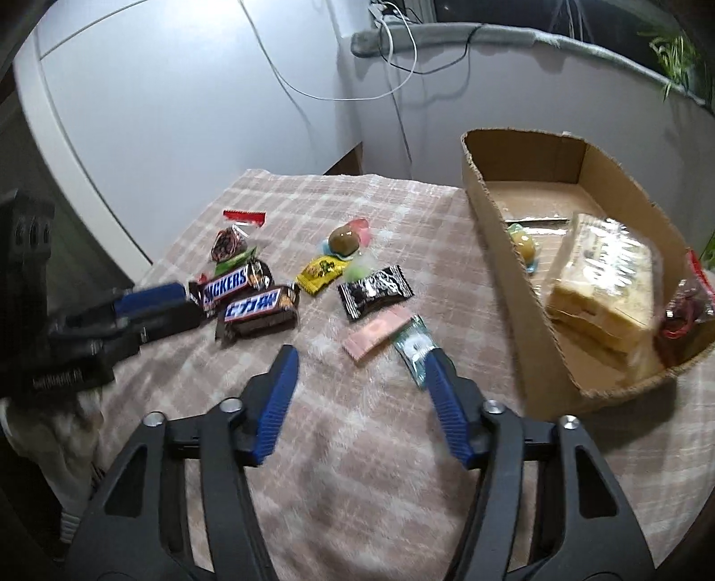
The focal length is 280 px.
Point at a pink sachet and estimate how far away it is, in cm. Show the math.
Location: (378, 335)
Endpoints: (348, 353), (406, 308)
Size in the image = √((406 − 348)² + (353 − 308)²) = 73 px
Actual size ≈ 5.1 cm
Depth = focal length × actual size / size in the image = 280 × 5.1 / 73 = 19.6 cm
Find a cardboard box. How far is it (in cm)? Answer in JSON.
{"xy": [505, 241], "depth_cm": 14.2}
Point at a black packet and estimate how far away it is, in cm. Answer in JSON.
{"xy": [375, 291], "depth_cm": 19.7}
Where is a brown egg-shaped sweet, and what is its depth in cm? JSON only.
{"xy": [344, 241], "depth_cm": 23.2}
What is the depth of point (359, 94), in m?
0.597
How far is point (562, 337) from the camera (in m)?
0.142
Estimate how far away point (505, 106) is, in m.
0.446
